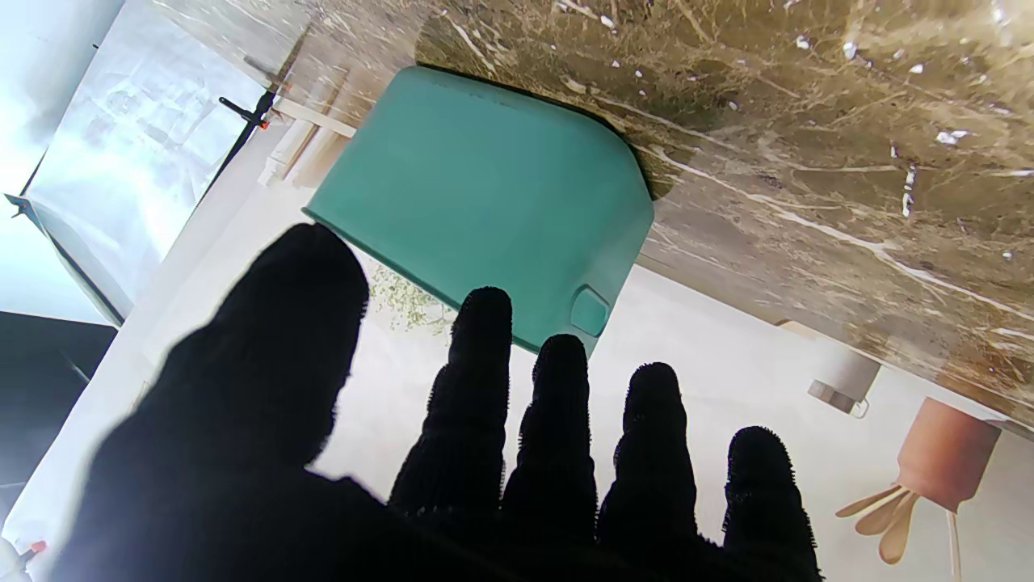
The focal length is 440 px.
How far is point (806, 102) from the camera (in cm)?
17.6
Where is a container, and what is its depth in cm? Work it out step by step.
Pixel: (485, 194)
Opposite edges: (437, 298), (547, 102)
Size in the image = √((547 - 437)² + (298 - 102)²) = 225 px
Physical size ≈ 14.4 cm
Distance = focal length × physical size / size in the image = 440 × 14.4 / 225 = 28.2 cm
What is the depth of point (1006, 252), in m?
0.195
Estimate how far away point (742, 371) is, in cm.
56.0
